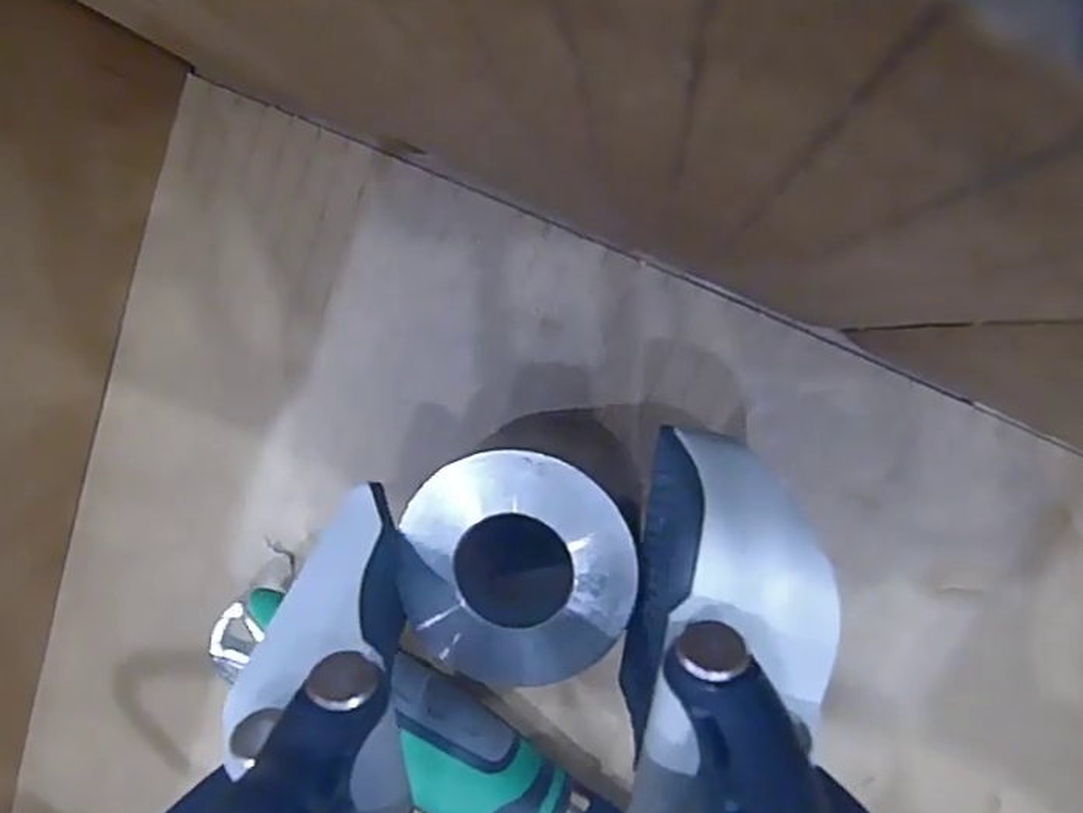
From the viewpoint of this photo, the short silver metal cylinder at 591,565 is 109 mm away.
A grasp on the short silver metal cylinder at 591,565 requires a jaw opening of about 36 mm.
